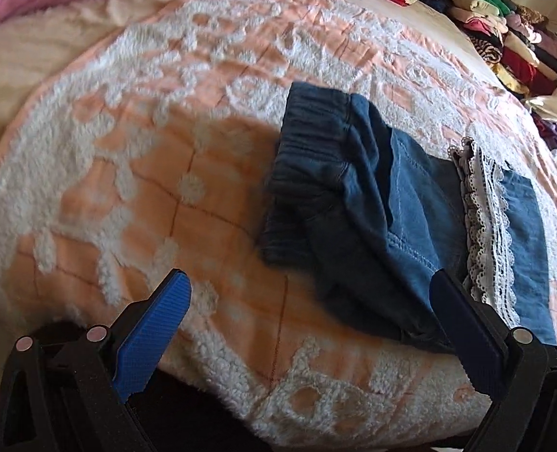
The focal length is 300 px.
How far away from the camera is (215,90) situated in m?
0.23

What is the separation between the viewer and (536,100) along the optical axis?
116.3 cm

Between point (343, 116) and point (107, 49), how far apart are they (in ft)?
0.77

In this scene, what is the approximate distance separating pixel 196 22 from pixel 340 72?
0.589 ft

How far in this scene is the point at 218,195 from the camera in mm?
179

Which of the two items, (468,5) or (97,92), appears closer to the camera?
(97,92)

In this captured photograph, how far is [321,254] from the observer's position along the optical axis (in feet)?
0.52

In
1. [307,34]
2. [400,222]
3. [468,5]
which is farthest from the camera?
[468,5]

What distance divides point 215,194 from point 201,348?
92 millimetres

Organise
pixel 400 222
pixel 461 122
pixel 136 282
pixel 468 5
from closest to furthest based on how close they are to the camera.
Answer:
pixel 136 282, pixel 400 222, pixel 461 122, pixel 468 5

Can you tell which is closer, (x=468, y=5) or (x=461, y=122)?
(x=461, y=122)

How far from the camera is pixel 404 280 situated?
0.487ft

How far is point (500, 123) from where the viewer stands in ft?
1.51

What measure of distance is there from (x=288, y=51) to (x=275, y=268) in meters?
0.24

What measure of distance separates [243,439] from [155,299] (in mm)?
119

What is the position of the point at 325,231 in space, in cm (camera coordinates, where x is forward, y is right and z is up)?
(15.5, 2.4, -0.3)

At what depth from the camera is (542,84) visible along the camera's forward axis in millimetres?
1163

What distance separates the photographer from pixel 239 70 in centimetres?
25.5

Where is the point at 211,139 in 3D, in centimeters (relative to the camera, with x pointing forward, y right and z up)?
(19.0, -4.6, 5.7)

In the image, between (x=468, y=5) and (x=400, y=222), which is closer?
(x=400, y=222)

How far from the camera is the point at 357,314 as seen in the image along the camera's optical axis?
0.17 metres

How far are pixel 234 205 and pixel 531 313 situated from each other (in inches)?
12.13

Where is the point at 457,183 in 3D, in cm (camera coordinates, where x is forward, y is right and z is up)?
(24.4, 17.0, 3.7)
